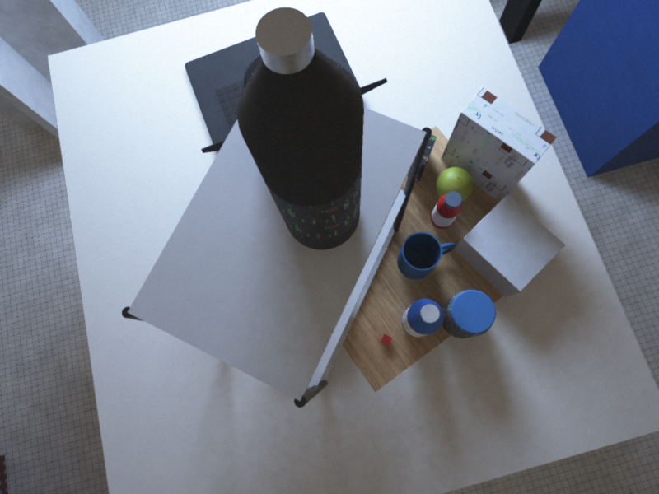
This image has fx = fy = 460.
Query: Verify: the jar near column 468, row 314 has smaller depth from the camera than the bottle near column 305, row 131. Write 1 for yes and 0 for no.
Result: 0
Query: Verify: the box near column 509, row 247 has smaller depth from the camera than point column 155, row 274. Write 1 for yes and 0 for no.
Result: 0
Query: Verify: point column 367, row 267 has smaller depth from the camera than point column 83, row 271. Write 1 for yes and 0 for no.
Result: 1
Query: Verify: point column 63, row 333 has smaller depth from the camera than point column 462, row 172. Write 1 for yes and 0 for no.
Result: 0
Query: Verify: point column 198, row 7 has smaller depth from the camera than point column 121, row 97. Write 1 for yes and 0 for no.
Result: 0
